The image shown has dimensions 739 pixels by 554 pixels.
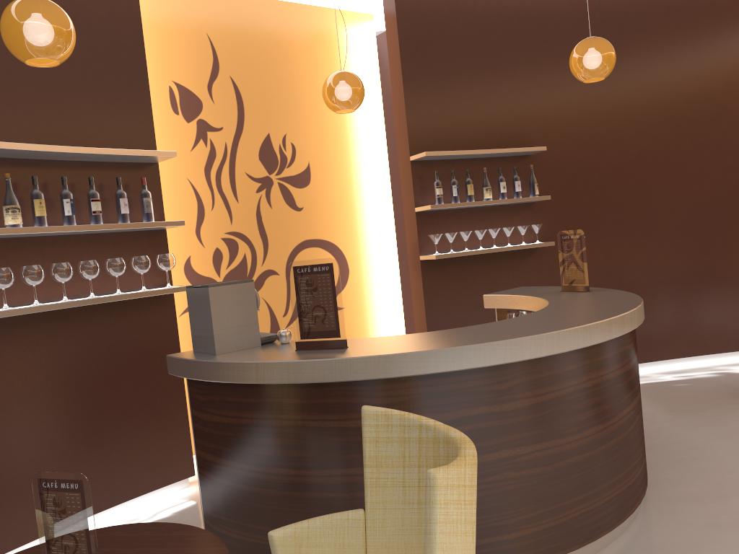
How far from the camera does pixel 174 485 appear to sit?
14.4 ft

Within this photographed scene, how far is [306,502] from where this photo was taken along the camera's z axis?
2.80 meters

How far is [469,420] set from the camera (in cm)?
271

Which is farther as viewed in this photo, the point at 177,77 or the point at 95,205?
the point at 177,77

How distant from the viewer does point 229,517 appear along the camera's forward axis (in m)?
3.06

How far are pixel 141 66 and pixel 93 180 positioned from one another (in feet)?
3.02

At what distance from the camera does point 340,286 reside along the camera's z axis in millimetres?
2886

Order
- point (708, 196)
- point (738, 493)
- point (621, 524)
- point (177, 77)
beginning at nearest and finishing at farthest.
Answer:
point (621, 524) < point (738, 493) < point (177, 77) < point (708, 196)

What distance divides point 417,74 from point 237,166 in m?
1.76

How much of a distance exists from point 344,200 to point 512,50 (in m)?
2.09

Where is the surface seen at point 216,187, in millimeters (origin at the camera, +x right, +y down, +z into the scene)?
(-1273, -744, 5339)

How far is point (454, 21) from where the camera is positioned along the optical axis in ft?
18.8

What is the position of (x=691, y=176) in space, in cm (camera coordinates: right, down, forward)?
(320, -100, 636)

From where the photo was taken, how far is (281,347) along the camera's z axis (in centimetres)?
312

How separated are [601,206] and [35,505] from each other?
563cm

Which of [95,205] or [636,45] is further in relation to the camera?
[636,45]

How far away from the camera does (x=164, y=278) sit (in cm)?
429

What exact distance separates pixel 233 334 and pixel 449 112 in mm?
3419

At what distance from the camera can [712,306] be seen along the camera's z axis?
6.44m

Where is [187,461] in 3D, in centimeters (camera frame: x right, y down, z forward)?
(-124, 126, 436)

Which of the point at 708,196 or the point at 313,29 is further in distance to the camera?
the point at 708,196

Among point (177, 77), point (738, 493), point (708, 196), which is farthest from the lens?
point (708, 196)

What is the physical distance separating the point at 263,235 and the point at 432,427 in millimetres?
3870
